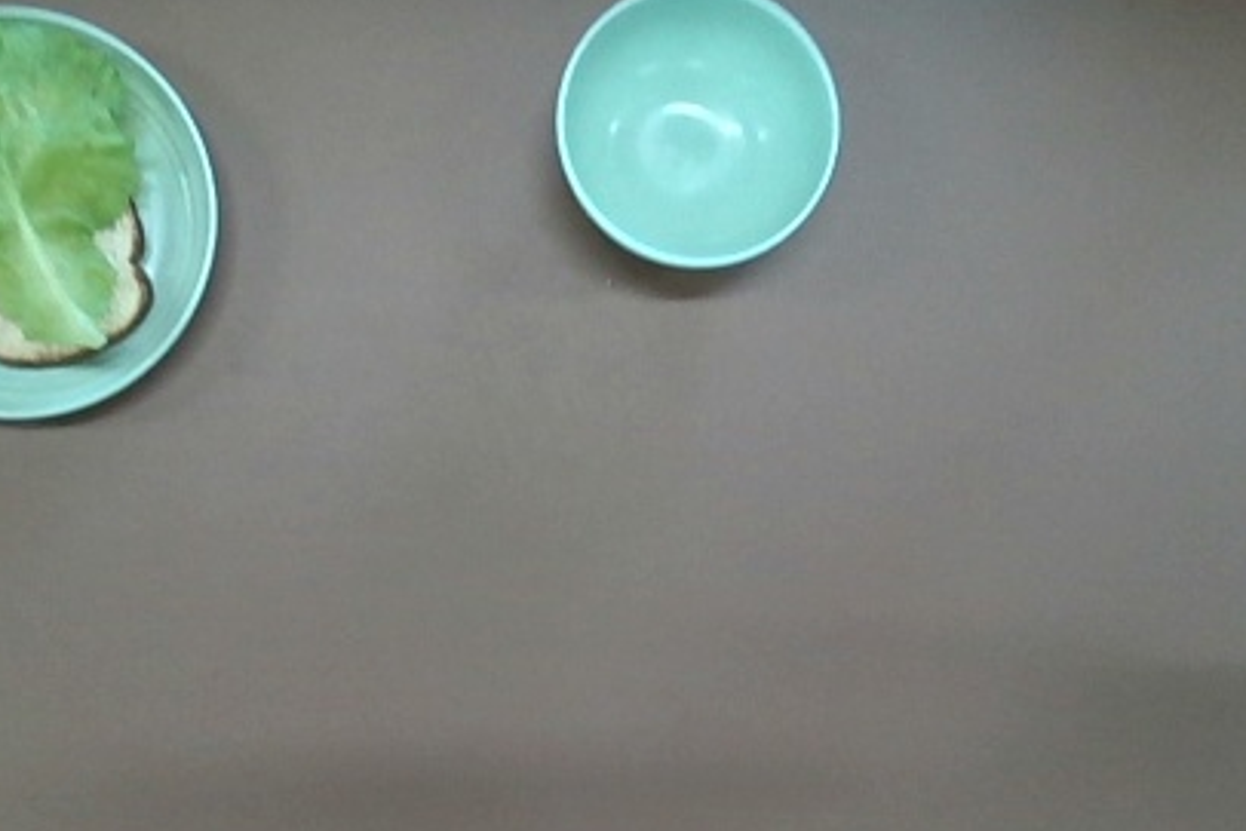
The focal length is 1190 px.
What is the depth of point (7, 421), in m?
0.607
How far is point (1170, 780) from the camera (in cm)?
63.5
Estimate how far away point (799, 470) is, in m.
0.621
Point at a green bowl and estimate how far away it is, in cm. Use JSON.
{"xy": [701, 102], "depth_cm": 59.5}
